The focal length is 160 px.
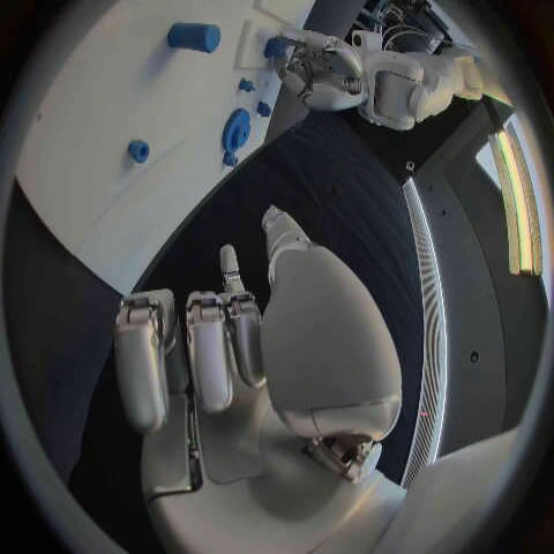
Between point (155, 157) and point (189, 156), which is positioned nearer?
point (155, 157)

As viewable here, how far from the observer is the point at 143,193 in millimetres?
113

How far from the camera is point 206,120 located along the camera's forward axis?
138 millimetres

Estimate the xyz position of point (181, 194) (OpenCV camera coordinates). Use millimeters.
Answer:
(-123, -89, 178)

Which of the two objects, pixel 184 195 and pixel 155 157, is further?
pixel 184 195

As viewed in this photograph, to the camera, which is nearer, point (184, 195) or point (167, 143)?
point (167, 143)

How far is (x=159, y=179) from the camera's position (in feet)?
0.411

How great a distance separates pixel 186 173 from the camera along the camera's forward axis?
16.4 cm

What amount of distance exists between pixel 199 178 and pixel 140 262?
0.125 m

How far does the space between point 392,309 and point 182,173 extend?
1.184 metres

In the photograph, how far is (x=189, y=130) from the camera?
125 millimetres

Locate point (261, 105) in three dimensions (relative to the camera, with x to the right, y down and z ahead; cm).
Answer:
(-2.1, -24.4, 21.3)

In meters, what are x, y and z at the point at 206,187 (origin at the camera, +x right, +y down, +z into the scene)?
(-0.112, -0.119, 0.230)

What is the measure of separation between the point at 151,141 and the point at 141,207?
58 mm

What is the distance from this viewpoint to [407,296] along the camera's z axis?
968mm

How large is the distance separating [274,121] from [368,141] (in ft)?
7.836

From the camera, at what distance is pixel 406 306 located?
92.5 cm

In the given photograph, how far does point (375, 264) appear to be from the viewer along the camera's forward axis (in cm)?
91.5

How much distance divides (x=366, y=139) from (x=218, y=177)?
2.576 metres

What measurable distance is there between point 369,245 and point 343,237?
10.41 inches

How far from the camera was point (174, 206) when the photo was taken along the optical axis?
17.6 centimetres
